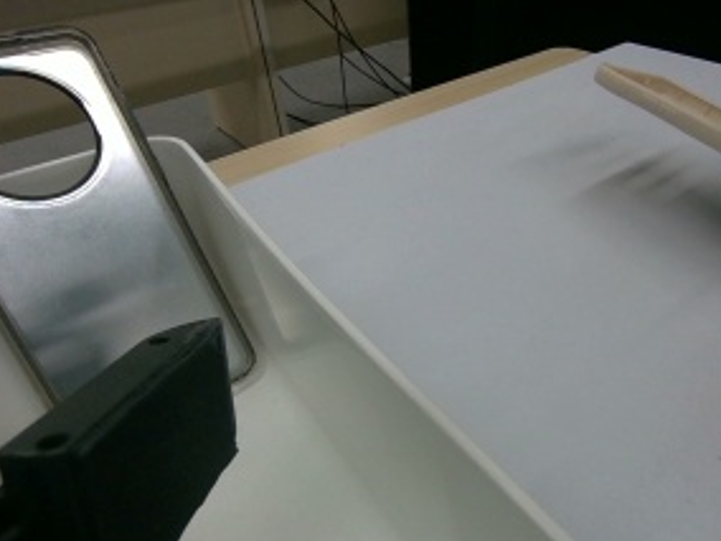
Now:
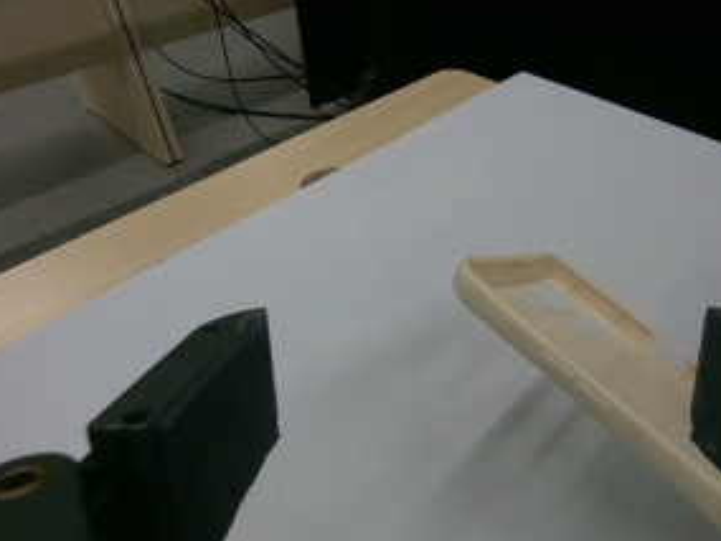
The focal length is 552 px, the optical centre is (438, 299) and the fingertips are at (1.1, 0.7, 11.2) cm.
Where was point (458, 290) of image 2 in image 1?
[600, 81]
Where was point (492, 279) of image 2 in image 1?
[628, 79]
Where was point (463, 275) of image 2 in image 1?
[604, 71]
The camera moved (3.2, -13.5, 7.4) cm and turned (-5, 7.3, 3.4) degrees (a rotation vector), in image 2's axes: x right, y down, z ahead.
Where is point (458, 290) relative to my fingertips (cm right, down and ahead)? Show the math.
Same point in image 1: (600, 81)
Lens distortion: small
Corrected for the turn = (600, 81) rotated by (5, -7.3, -3.4) degrees = (516, 23)
Shift in y = 23 - 290 = -267 px
Pixels from centre = 23 - 299 = -276 px
Depth = (focal length · move down - pixels from centre · move ahead) / shift = (552 · (-13.5) - (-276) · 7.4) / (-267) = (-7452 - (-2042.4)) / (-267) = -5409.6 / (-267) = 20.3 cm
Right of the camera = (x - centre x) · depth / focal length = (458 - 438) · 20.3 / 552 = 0.7 cm
Down from the camera = (y - centre y) · depth / focal length = (290 - 299) · 20.3 / 552 = -0.3 cm
From the fingertips = (right, down, depth) - fingertips = (0.7, -0.3, 20.3) - (1.1, 0.7, 11.2) = (-0.4, -1.0, 9.1) cm
Between the fingers? no
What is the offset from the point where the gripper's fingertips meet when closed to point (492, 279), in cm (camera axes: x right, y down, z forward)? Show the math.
Same point in image 1: (628, 79)
Lens distortion: small
Corrected for the turn = (628, 79) rotated by (5, -7.3, -3.4) degrees = (543, 21)
Shift in y = 21 - 279 = -258 px
Pixels from centre = 21 - 299 = -278 px
Depth = (focal length · move down - pixels from centre · move ahead) / shift = (552 · (-13.5) - (-278) · 7.4) / (-258) = (-7452 - (-2057.2)) / (-258) = -5394.8 / (-258) = 20.9 cm
Right of the camera = (x - centre x) · depth / focal length = (492 - 438) · 20.9 / 552 = 2.0 cm
Down from the camera = (y - centre y) · depth / focal length = (279 - 299) · 20.9 / 552 = -0.8 cm
From the fingertips = (right, down, depth) - fingertips = (2.0, -0.8, 20.9) - (1.1, 0.7, 11.2) = (0.9, -1.5, 9.7) cm
Between the fingers? no
